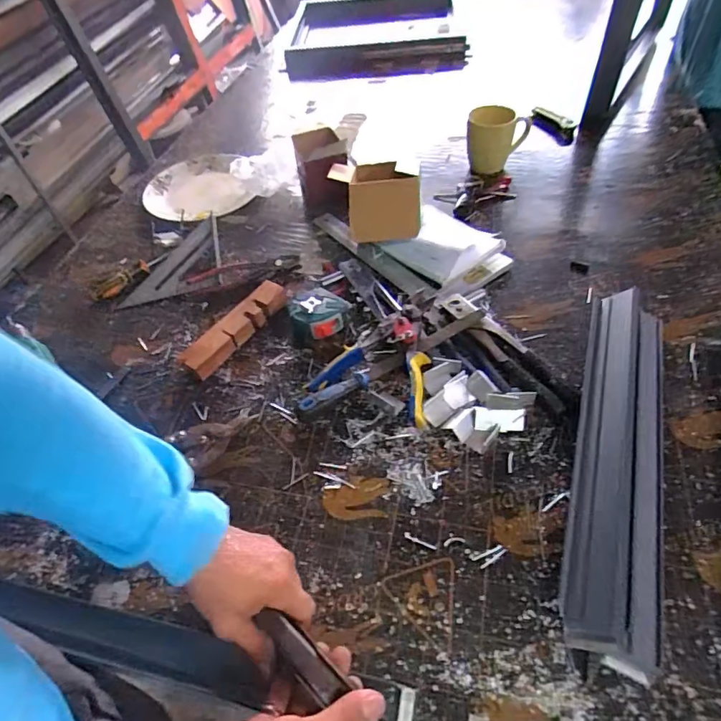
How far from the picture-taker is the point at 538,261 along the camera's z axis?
2.703ft

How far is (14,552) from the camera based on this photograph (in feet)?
1.868

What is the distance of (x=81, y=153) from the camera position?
1.787 meters

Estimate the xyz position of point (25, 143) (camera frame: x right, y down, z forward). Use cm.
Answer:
(-113.2, -73.3, 164.9)

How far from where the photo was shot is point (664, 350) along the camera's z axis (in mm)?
677

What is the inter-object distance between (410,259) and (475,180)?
0.926 feet

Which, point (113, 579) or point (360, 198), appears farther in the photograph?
point (360, 198)

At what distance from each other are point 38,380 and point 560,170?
100.4 centimetres

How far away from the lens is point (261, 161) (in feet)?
3.402

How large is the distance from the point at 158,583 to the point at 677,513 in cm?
57.3

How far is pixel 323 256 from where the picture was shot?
0.874 metres

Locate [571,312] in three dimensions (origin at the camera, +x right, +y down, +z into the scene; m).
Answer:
(0.320, -0.072, 0.740)

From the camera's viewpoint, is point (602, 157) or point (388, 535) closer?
point (388, 535)

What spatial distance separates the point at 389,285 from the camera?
80.5 centimetres

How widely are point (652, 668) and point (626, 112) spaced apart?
118.3 centimetres

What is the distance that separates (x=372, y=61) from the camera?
139.7cm

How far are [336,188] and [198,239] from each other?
0.919ft

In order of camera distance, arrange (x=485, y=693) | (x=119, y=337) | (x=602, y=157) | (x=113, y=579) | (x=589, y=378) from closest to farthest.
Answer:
(x=485, y=693), (x=113, y=579), (x=589, y=378), (x=119, y=337), (x=602, y=157)

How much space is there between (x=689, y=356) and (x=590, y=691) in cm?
45.3

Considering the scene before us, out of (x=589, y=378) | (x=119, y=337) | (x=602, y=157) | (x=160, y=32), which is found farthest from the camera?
(x=160, y=32)

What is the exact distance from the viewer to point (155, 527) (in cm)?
41.1

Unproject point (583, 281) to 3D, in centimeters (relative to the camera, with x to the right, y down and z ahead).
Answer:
(36.1, -12.8, 78.9)

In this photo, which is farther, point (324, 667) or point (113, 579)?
point (113, 579)
